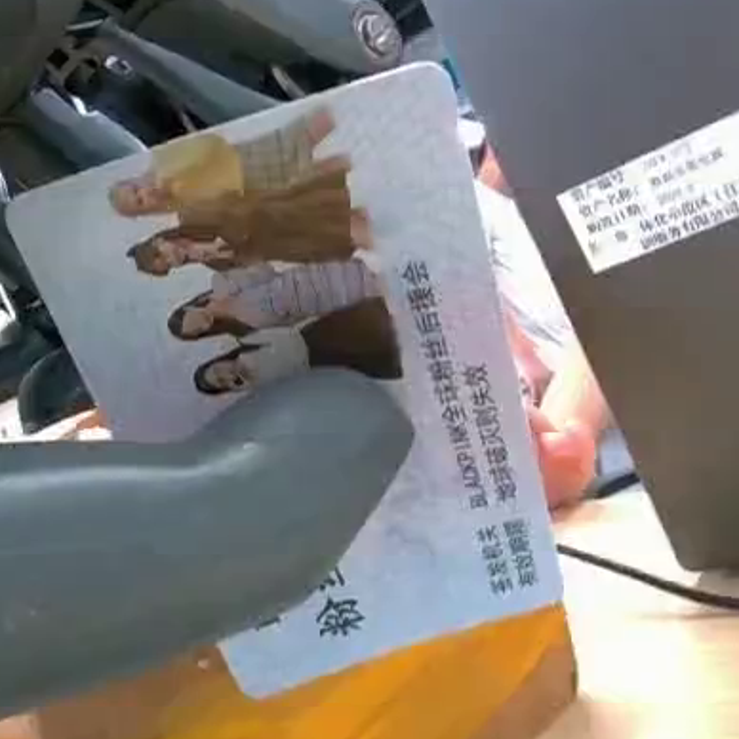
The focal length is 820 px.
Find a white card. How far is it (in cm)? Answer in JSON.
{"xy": [719, 172], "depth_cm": 25.2}
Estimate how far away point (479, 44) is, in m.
0.265
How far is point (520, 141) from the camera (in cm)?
27.2
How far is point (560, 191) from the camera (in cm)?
27.4
